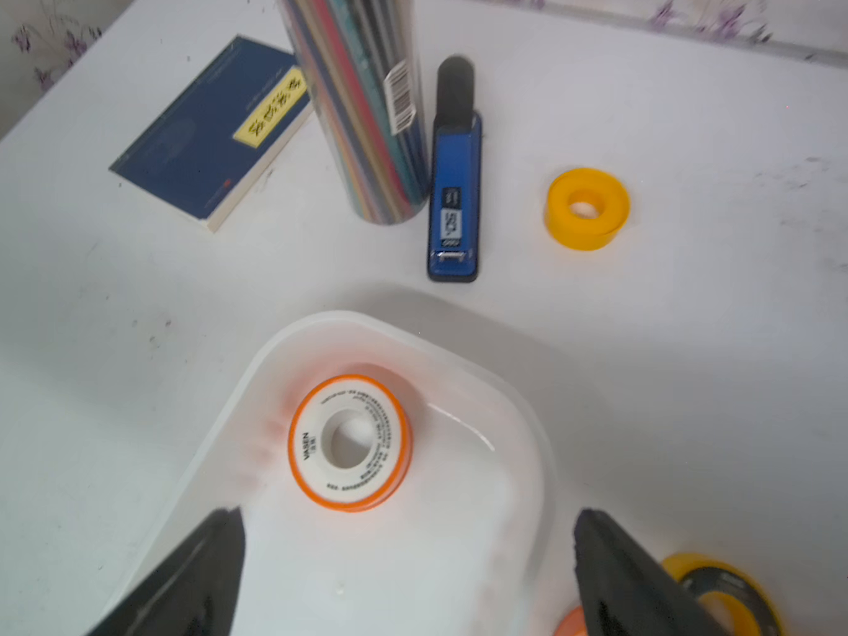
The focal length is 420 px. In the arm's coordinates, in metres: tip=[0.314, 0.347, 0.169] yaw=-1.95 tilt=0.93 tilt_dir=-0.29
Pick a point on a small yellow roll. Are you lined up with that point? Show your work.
Small yellow roll: pixel (591, 187)
Spot straight below the gripper: (434, 522)
Offset right in the picture ≈ 0.120 m
Offset up in the picture ≈ 0.203 m
Picture right, in the arm's axes = (cos(yaw), sin(yaw)) = (cos(-1.95), sin(-1.95)) = (-0.370, -0.929)
Picture up, in the arm's axes = (-sin(yaw), cos(yaw)) = (0.929, -0.370)
Move = offset right * picture right + offset up * picture up = 0.120 * (-0.370, -0.929) + 0.203 * (0.929, -0.370) = (0.144, -0.187) m
Target = tip + move = (0.314, 0.347) + (0.144, -0.187) = (0.458, 0.160) m
Distance to move = sqrt(0.144^2 + (-0.187)^2) = 0.236 m
Lined up (within 0.02 m)? 0.236 >= 0.02, so no
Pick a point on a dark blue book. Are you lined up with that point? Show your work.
Dark blue book: pixel (203, 153)
Spot straight below the gripper: (434, 522)
Offset right in the picture ≈ -0.200 m
Offset up in the picture ≈ 0.275 m
Picture right, in the arm's axes = (cos(yaw), sin(yaw)) = (cos(-1.95), sin(-1.95)) = (-0.370, -0.929)
Picture up, in the arm's axes = (-sin(yaw), cos(yaw)) = (0.929, -0.370)
Move = offset right * picture right + offset up * picture up = -0.200 * (-0.370, -0.929) + 0.275 * (0.929, -0.370) = (0.329, 0.084) m
Target = tip + move = (0.314, 0.347) + (0.329, 0.084) = (0.643, 0.431) m
Distance to move = sqrt(0.329^2 + 0.084^2) = 0.340 m
Lined up (within 0.02 m)? 0.340 >= 0.02, so no
